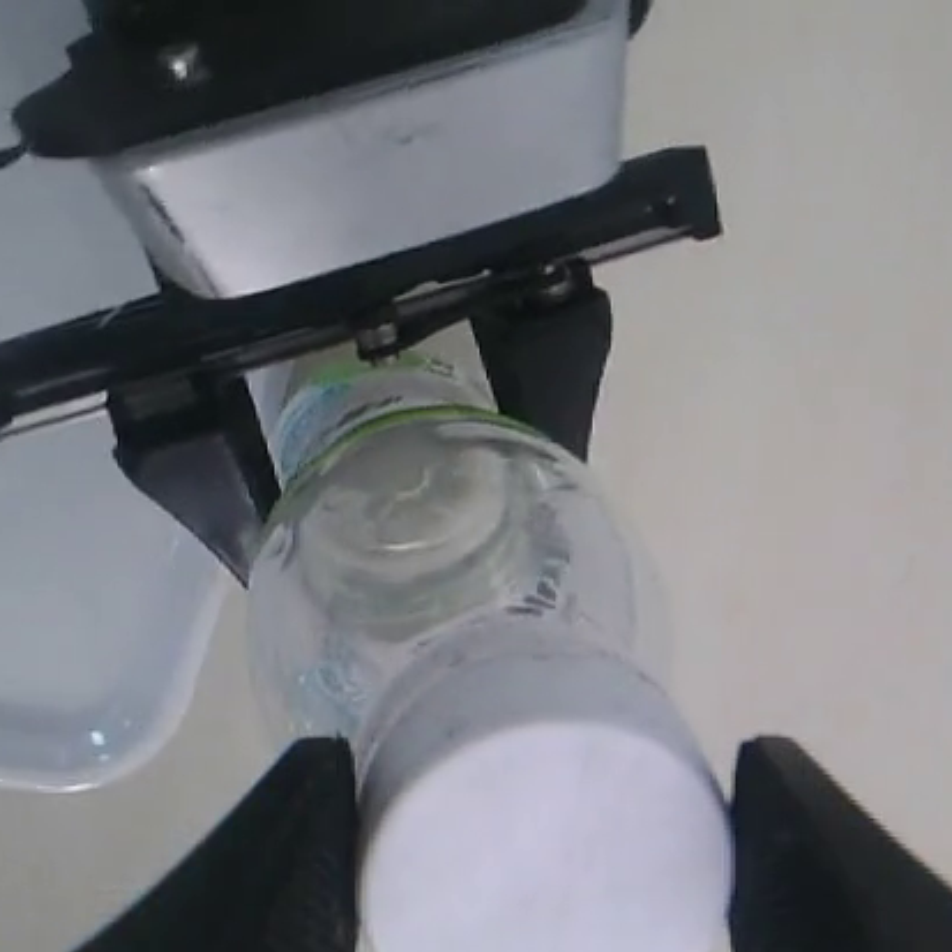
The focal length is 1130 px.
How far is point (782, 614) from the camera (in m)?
0.410
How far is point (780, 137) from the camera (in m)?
0.385
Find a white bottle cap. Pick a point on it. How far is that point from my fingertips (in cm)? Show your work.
Where the fingertips would meet: at (548, 826), depth ≈ 12.0 cm
White bottle cap: at (519, 939), depth ≈ 7.9 cm
Ahead = object depth − fingertip depth = 7.9 − 12.0 = -4.1 cm
Right of the fingertips ≈ -0.3 cm
Down from the fingertips ≈ -0.4 cm
Total distance = √(ahead² + right² + down²) = √((-4.1)² + (-0.3)² + (-0.4)²) = 4.1 cm
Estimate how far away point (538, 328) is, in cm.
22.7
